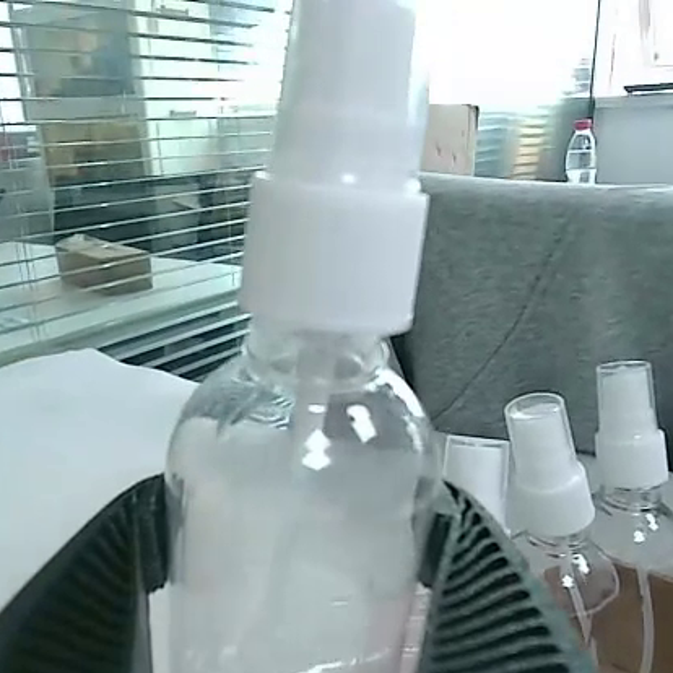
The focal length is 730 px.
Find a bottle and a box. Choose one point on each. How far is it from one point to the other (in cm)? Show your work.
Bottle: at (304, 459), depth ~ 10.6 cm
Box: at (91, 264), depth ~ 90.1 cm
Difference across the image ~ 31.5 cm
Depth difference = 90.1 - 10.6 = 79.5 cm
Total distance = sqrt(difference across the image**2 + depth difference**2) = sqrt(31.5**2 + 79.5**2) = 85.5 cm
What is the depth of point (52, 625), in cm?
8.8
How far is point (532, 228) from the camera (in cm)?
45.0
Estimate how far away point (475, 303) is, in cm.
49.4
